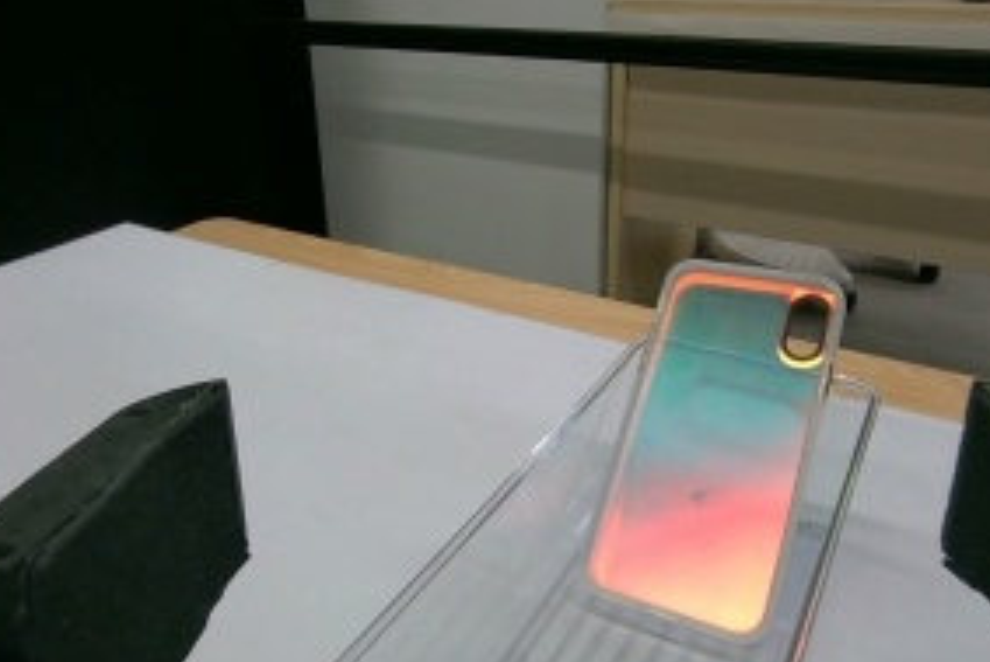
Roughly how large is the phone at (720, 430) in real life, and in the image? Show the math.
Actual span ≈ 14.4 cm
Edge pixels: (671, 616), (763, 271)
Apparent span = √((763 - 671)² + (616 - 271)²) = 357 px
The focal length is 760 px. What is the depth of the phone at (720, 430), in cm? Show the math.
Distance = focal length · actual span / apparent span = 760 · 14.4 / 357 = 30.7 cm
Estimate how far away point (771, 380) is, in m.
0.30
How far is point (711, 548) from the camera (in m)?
0.28
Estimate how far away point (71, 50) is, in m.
1.29
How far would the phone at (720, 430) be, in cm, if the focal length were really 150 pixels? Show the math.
Distance = focal length · actual span / apparent span = 150 · 14.4 / 357 = 6.1 cm
